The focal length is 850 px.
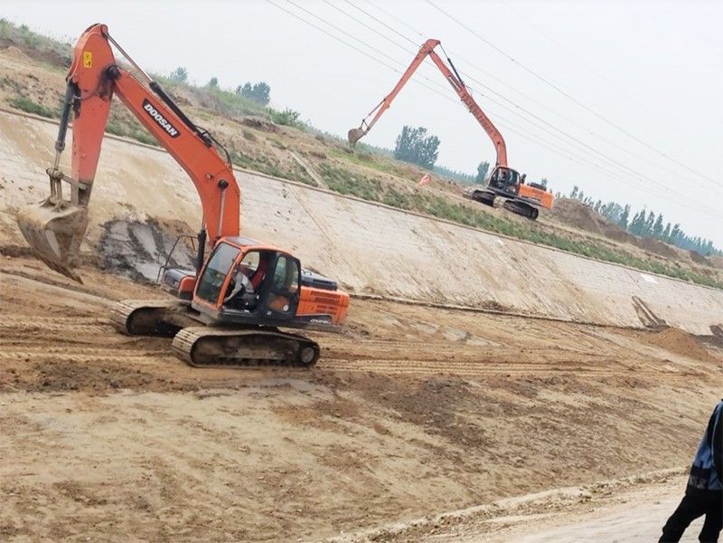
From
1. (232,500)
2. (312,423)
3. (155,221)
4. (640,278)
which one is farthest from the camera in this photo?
(640,278)

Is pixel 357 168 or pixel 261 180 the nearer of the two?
pixel 261 180

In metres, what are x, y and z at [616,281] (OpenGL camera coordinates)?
(12.20, -0.45, -40.66)

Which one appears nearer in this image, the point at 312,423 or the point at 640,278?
the point at 312,423

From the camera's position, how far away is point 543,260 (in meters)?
36.2

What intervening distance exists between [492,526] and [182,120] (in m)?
8.23

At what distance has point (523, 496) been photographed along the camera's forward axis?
11.2 meters

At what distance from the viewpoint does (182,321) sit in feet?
46.4

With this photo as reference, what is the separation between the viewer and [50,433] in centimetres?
925

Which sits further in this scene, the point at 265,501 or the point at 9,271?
the point at 9,271

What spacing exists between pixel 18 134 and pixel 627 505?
16.0 metres

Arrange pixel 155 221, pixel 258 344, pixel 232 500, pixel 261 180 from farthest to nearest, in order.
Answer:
pixel 261 180
pixel 155 221
pixel 258 344
pixel 232 500

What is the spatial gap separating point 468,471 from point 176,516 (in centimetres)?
471

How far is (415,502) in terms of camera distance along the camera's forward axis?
33.0ft

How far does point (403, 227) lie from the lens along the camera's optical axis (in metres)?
29.2

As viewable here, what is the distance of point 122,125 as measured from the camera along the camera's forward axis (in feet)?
81.6

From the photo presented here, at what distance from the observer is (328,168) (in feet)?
107

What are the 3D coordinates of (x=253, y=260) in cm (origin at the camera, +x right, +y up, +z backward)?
(-174, 18, -1369)

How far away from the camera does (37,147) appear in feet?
65.5

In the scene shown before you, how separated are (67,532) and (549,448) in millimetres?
8478

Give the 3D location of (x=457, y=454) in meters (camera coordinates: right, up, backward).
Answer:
(1.37, -2.61, -12.15)

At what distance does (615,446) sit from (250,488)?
26.5 ft

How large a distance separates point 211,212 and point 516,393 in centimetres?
721
